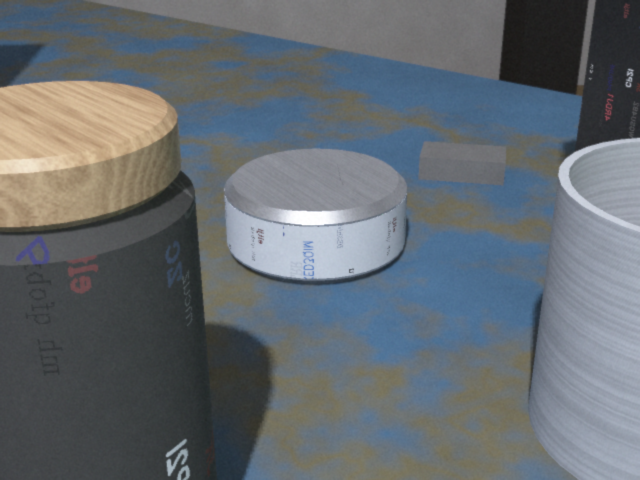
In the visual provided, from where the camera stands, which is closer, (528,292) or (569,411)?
(569,411)

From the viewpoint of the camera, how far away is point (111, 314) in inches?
6.84

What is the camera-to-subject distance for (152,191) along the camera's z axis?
175 mm

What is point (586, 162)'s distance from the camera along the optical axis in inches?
10.74

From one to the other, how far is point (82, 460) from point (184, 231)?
0.055 meters

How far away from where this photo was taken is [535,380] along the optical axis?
0.278 m

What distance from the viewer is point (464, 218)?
1.419 ft

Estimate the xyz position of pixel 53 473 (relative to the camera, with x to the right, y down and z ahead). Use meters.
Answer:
(-0.059, 0.052, 0.186)

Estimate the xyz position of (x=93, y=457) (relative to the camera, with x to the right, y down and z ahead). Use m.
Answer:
(-0.050, 0.048, 0.186)

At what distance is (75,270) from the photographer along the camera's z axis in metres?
0.166

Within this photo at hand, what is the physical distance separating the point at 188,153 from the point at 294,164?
13.4cm

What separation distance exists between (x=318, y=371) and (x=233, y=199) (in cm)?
9.9

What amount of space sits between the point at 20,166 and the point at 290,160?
0.845 ft

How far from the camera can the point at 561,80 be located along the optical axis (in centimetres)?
275.3

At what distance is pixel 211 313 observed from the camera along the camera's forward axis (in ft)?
1.150

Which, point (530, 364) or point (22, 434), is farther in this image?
point (530, 364)
